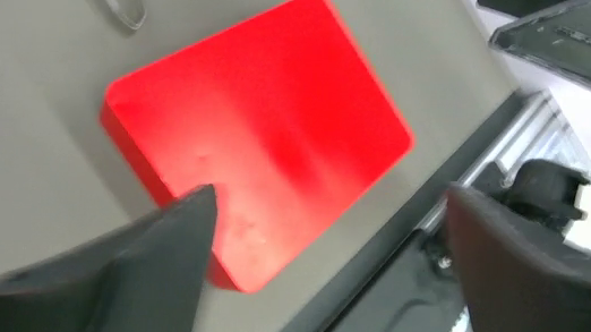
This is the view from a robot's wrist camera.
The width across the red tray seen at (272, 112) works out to 25 cm.
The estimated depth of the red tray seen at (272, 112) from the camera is 40 cm.
